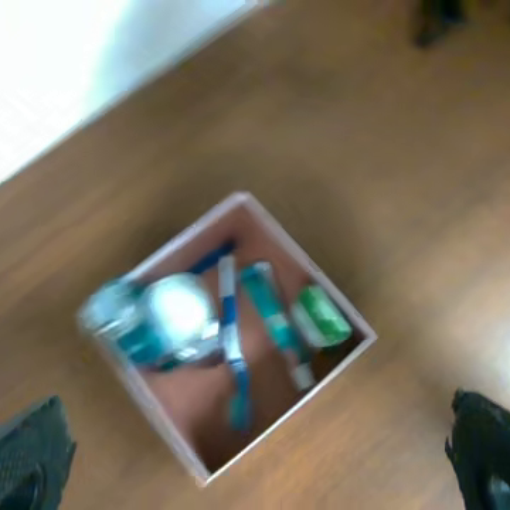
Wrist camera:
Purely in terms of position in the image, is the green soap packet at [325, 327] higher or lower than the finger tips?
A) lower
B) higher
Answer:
B)
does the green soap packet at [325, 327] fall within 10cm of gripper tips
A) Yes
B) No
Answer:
B)
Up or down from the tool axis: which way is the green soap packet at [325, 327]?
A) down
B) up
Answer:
A)
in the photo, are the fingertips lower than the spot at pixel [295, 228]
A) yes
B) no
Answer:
A)
